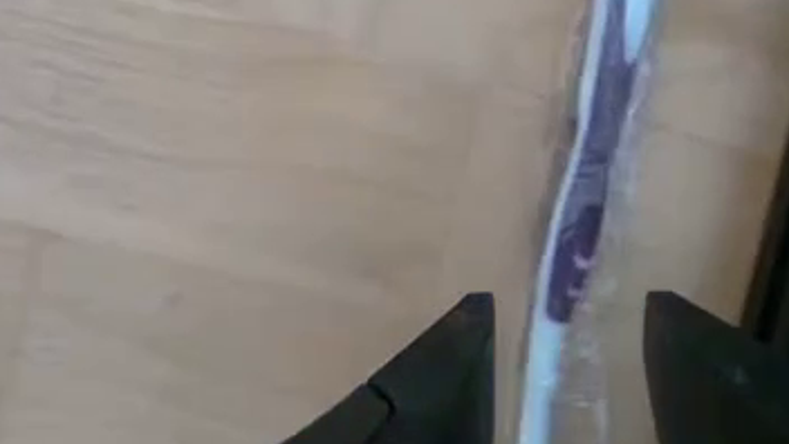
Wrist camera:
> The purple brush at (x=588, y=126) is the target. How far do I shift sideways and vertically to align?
The end effector points straight at the purple brush at (x=588, y=126) after shifting 7 mm right and 19 mm up.
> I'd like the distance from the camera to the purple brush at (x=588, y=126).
From the lens, the purple brush at (x=588, y=126) is about 138 mm away.
